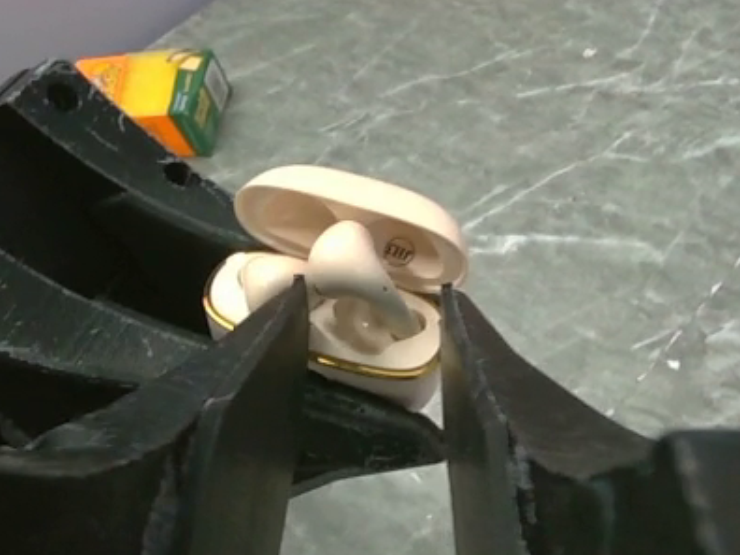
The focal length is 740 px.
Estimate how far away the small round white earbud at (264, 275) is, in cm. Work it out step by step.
Actual size ≈ 1.2 cm
Endpoints: (243, 290), (293, 257)
Size in pixels = sqrt((293 - 243)^2 + (290 - 257)^2) = 60 px
Depth = focal length * actual size / size in pixels = 740 * 1.2 / 60 = 14.8 cm
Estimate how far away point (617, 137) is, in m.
0.501
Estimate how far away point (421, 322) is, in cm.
15.9
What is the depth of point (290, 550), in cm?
37.5
